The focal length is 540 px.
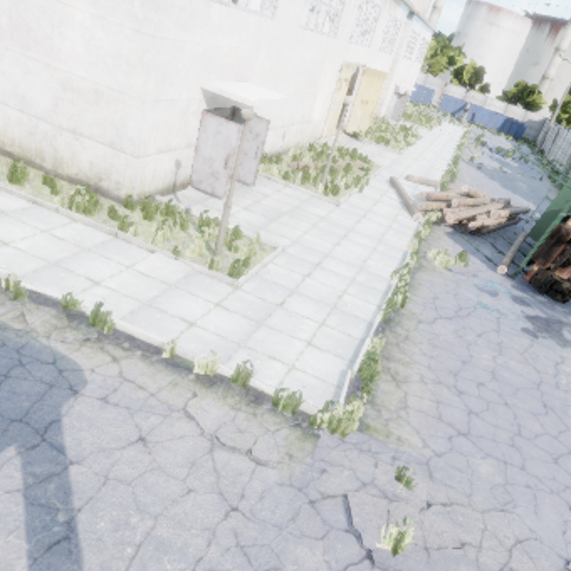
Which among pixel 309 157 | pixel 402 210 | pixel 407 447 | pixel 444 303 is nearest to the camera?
pixel 407 447

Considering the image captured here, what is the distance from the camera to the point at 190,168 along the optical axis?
1652 centimetres

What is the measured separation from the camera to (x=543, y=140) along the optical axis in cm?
6332

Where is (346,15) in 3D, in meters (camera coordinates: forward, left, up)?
(25.70, -2.88, 12.08)

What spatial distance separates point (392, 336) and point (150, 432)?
6.21 metres

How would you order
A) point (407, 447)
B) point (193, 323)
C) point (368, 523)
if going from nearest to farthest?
point (368, 523), point (407, 447), point (193, 323)

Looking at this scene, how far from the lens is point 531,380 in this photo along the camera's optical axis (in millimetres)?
11694

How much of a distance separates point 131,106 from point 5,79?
3.44m

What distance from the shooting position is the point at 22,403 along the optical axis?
716 centimetres

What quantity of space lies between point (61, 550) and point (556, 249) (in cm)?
1618

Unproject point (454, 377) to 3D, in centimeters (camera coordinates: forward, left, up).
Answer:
(1088, -354, -193)

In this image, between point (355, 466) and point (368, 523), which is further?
point (355, 466)

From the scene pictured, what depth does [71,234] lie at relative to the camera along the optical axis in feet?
39.2

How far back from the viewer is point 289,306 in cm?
1171

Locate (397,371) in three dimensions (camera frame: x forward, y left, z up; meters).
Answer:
(10.44, -2.24, -1.75)

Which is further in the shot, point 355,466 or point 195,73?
point 195,73

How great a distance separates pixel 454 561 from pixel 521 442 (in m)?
3.65

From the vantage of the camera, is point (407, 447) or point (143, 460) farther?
point (407, 447)

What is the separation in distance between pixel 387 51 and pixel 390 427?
124ft

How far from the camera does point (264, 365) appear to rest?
9.43 meters

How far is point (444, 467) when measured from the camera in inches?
322

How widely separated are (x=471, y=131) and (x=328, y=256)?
55960 mm

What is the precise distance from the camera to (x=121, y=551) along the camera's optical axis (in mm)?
5579
